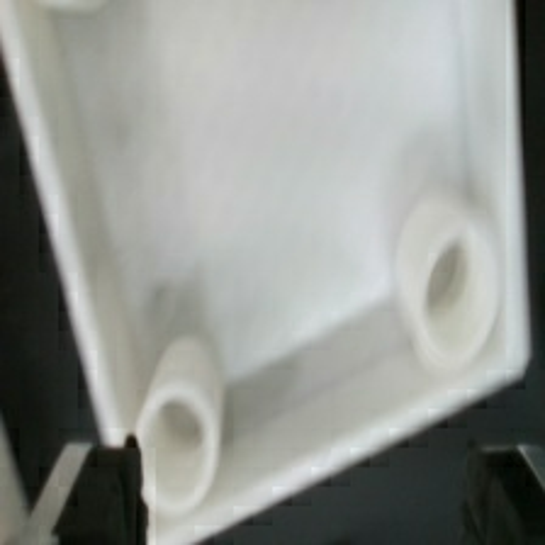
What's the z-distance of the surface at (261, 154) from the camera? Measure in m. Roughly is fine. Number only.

0.16

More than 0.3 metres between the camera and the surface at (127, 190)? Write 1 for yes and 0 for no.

0

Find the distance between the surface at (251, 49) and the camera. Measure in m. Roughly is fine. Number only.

0.15

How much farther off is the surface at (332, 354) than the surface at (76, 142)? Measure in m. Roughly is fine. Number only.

0.03

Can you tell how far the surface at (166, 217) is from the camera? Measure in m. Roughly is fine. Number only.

0.16

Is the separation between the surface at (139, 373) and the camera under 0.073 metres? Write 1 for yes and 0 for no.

0

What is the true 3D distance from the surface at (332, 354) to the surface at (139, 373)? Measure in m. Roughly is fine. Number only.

0.08

